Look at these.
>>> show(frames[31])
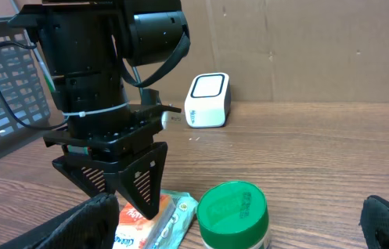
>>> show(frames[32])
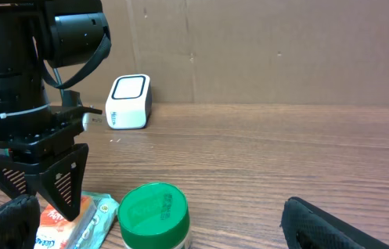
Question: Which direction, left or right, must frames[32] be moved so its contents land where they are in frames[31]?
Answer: right

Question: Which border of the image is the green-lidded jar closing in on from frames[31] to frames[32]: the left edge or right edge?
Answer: left edge

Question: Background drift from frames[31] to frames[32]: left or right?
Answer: left

